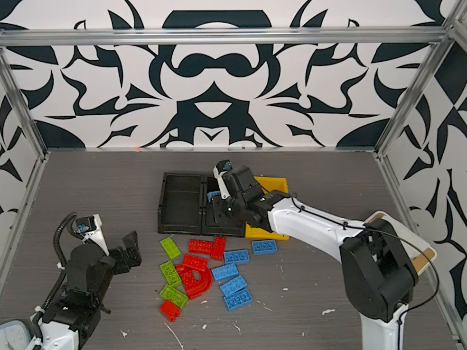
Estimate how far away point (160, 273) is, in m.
0.936
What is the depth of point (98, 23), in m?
0.946
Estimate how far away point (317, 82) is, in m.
1.098
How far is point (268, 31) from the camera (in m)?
0.965
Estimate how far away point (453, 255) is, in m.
0.921
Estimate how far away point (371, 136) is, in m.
1.261
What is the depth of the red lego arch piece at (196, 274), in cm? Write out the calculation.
Real size ≈ 10.5 cm
Opposite edges: (189, 255), (203, 294)
Size in the image = sqrt((203 - 189)^2 + (294 - 255)^2) = 41 px
Focal length ≈ 360 px
Depth = focal length * real size / size in the image = 360 * 10.5 / 41 = 92.2 cm
